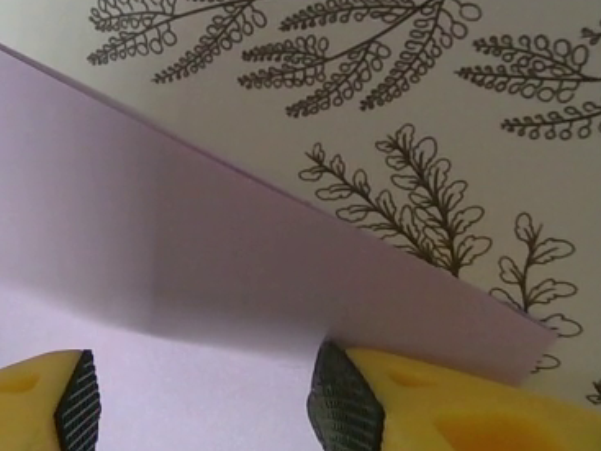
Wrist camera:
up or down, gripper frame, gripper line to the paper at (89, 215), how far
Up by 0.02 meters.
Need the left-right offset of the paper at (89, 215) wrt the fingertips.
Left by 0.02 meters.
